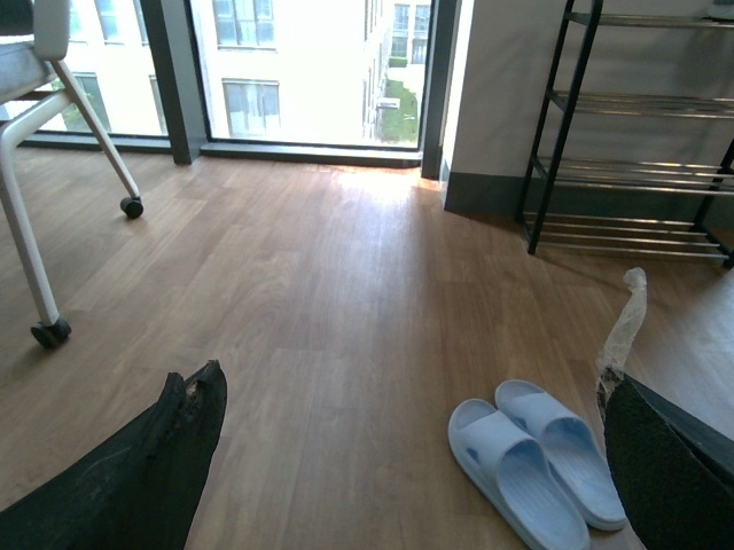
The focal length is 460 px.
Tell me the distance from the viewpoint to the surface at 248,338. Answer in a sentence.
The surface at 248,338 is at a depth of 0.856 meters.
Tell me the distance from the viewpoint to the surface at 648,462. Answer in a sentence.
The surface at 648,462 is at a depth of 0.081 meters.
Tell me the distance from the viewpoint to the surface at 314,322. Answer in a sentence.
The surface at 314,322 is at a depth of 0.900 meters.
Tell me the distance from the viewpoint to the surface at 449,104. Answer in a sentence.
The surface at 449,104 is at a depth of 1.384 meters.
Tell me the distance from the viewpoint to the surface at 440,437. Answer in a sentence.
The surface at 440,437 is at a depth of 0.684 meters.
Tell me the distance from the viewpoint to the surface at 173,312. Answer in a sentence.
The surface at 173,312 is at a depth of 0.929 meters.
